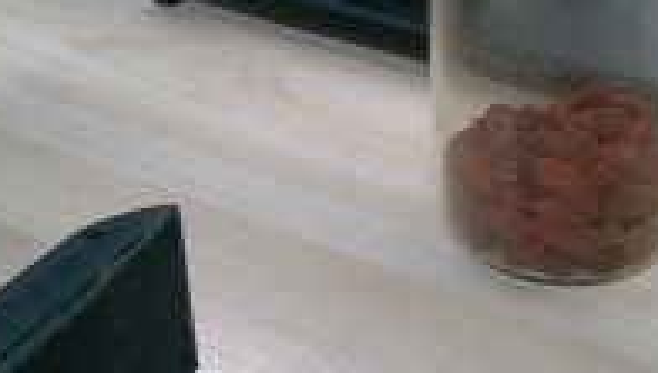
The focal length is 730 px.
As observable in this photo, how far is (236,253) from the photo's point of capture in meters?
0.192

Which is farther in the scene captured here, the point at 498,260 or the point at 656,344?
the point at 498,260

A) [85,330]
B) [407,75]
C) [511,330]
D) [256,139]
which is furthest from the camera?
[407,75]

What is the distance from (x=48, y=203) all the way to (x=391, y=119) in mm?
102

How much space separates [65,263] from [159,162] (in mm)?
152

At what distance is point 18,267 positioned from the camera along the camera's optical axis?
0.653 feet

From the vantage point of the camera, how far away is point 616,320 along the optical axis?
0.157 meters

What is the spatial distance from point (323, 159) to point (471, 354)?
0.084m

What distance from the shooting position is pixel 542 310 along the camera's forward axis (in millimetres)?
163

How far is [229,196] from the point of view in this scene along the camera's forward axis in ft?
0.696

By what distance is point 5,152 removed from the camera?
244 millimetres

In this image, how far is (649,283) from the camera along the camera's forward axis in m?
0.164

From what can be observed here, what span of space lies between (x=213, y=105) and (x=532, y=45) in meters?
0.138

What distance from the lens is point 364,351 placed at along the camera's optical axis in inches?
6.36

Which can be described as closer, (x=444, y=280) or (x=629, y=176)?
(x=629, y=176)

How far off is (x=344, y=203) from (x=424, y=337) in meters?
0.053

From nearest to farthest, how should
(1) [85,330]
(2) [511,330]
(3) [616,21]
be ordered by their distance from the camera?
(1) [85,330] → (3) [616,21] → (2) [511,330]

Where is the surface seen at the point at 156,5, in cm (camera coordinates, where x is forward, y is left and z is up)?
(32.2, 7.1, 7.6)

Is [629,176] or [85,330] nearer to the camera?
[85,330]

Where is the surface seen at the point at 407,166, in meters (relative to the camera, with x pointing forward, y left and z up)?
(0.213, -0.024, 0.006)

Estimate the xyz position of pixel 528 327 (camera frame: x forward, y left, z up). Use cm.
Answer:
(16.0, -4.5, -3.2)

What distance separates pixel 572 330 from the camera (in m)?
0.157

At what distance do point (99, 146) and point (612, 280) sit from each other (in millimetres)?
160
